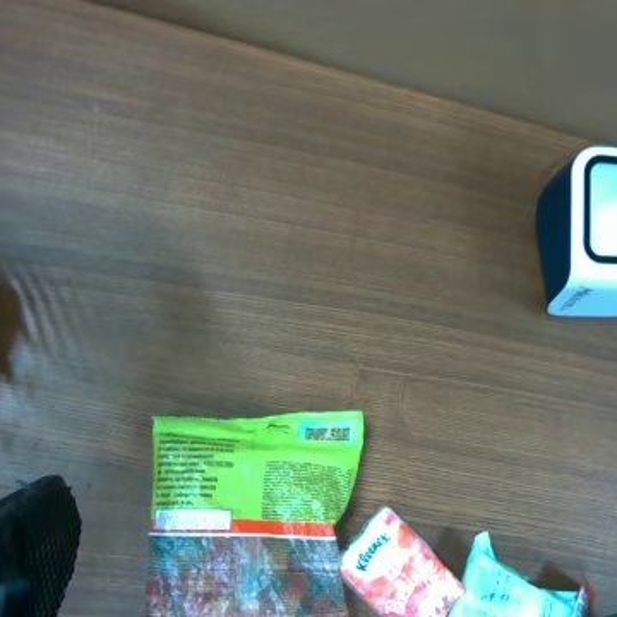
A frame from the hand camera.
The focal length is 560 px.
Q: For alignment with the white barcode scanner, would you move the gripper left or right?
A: Right.
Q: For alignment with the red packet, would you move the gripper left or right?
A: Right.
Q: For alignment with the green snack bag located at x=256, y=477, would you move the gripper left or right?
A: Left.
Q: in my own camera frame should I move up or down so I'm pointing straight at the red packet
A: Down.
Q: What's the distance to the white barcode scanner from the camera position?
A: 43.1cm.
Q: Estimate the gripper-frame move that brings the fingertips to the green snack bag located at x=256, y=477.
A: Left: 6.6cm; down: 18.6cm; forward: 20.7cm.
